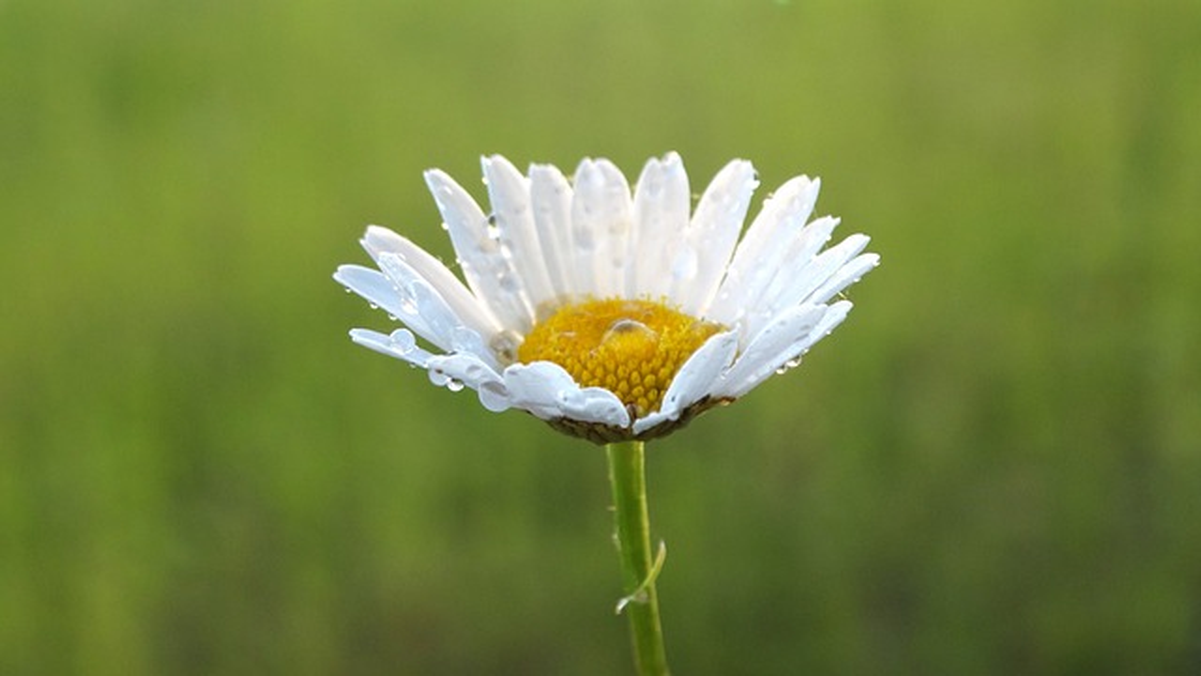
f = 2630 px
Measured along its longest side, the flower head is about 4.1cm.
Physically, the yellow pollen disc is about 1.5cm in length.
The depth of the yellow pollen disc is 19.6cm.
